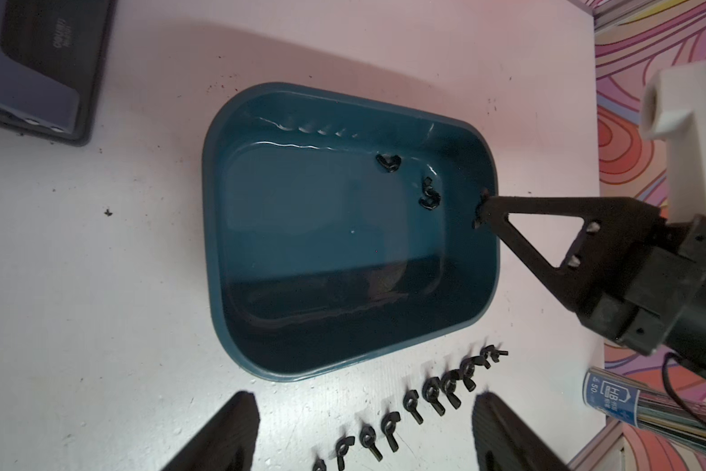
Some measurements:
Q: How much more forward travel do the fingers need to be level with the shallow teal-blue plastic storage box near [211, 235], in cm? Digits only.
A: 7.6
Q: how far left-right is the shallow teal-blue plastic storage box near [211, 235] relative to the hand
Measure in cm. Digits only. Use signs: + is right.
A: -7.8
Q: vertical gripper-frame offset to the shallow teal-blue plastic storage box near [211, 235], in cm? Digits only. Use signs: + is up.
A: 2.0
